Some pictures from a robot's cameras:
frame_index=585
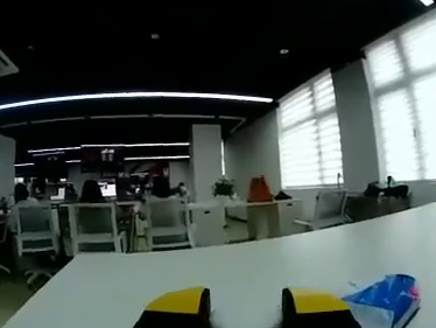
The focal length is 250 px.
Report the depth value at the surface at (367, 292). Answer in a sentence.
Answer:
From the viewpoint of this photo, the surface at (367, 292) is 0.29 m away.
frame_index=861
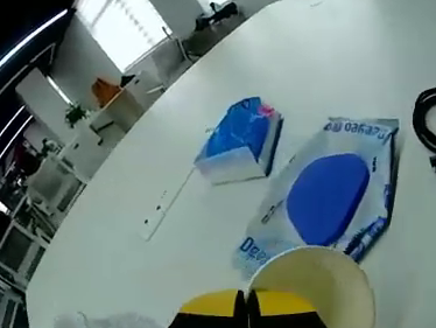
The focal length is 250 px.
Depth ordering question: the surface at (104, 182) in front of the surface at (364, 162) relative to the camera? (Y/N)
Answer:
N
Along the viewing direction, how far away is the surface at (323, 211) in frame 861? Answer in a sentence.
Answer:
The surface at (323, 211) in frame 861 lies at roughly 0.23 m from the camera.
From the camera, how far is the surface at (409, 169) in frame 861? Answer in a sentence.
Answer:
Seen from the camera, the surface at (409, 169) in frame 861 lies at a depth of 0.21 m.
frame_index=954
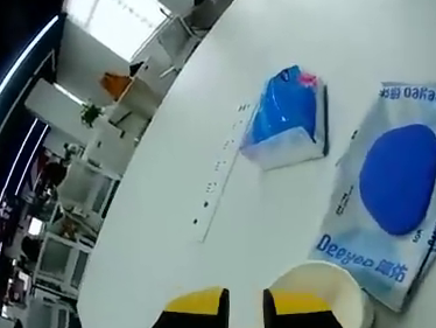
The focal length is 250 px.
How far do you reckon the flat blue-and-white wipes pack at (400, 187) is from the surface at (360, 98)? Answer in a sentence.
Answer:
distance from the flat blue-and-white wipes pack at (400, 187) to the surface at (360, 98) is roughly 0.15 m
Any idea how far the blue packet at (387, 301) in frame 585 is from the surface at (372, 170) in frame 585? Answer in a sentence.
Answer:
The vector from the blue packet at (387, 301) in frame 585 to the surface at (372, 170) in frame 585 has a length of 2.65 m.
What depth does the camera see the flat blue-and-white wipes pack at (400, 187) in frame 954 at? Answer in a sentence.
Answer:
Looking through the camera, the flat blue-and-white wipes pack at (400, 187) in frame 954 is about 0.18 m away.
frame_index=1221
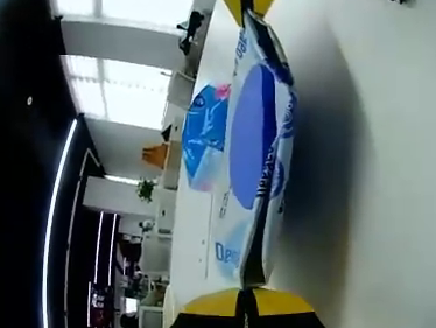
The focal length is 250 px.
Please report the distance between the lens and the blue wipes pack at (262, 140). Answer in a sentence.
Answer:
The depth of the blue wipes pack at (262, 140) is 0.15 m.
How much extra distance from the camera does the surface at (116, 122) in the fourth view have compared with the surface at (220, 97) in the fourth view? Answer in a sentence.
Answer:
How much farther the surface at (116, 122) in the fourth view is than the surface at (220, 97) in the fourth view from the camera: 4.20 m.
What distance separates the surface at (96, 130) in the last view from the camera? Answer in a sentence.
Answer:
The camera depth at the surface at (96, 130) in the last view is 4.72 m.
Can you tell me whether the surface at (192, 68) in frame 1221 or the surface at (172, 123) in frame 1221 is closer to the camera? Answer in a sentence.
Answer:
Between the surface at (192, 68) in frame 1221 and the surface at (172, 123) in frame 1221, the one closer to the camera is the surface at (192, 68) in frame 1221.
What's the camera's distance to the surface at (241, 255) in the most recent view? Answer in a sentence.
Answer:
The surface at (241, 255) in the most recent view lies at roughly 0.13 m from the camera.
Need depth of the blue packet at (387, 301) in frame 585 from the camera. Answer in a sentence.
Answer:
The distance from the camera to the blue packet at (387, 301) in frame 585 is 0.26 m.
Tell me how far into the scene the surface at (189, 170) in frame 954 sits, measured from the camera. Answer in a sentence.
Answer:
The distance between the camera and the surface at (189, 170) in frame 954 comes out to 0.52 m.
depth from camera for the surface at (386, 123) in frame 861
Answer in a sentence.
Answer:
The surface at (386, 123) in frame 861 lies at roughly 0.23 m from the camera.
